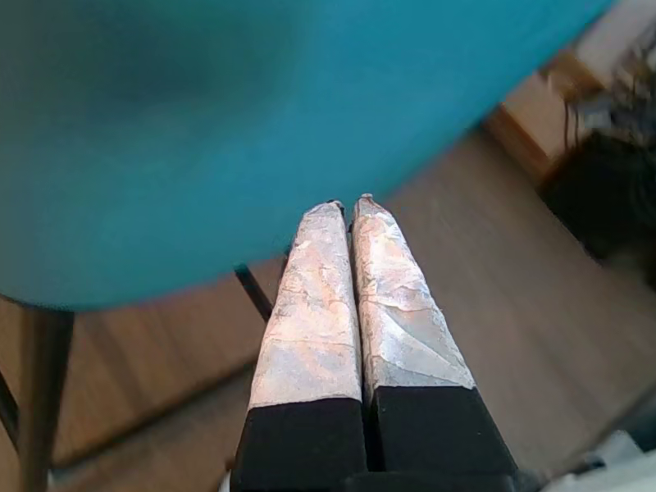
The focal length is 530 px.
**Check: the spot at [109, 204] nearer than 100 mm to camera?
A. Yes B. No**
B

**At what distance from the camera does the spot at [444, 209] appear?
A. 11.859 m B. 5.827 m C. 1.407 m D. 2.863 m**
C

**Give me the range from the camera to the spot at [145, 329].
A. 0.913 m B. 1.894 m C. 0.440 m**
A

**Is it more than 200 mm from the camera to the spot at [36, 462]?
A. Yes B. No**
A

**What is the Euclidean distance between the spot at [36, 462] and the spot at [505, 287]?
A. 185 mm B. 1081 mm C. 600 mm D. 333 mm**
B

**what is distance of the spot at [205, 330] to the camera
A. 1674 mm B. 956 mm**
B

